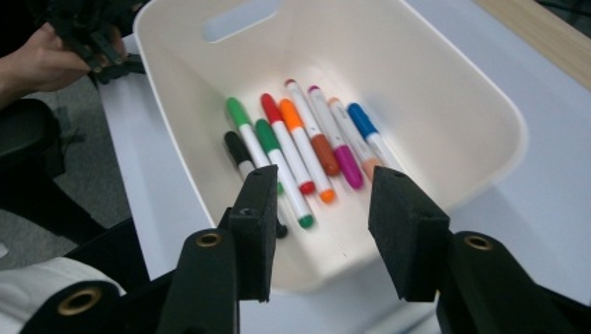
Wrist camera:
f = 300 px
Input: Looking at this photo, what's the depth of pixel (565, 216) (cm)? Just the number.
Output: 27.8
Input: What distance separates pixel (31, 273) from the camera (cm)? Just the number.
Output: 38.4
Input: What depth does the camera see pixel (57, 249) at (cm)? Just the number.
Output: 105.6
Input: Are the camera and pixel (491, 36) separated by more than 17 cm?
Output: Yes
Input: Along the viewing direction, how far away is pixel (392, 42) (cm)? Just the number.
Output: 24.4
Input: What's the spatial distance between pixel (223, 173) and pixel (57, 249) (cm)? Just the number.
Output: 111.3
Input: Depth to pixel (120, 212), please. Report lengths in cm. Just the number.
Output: 107.9
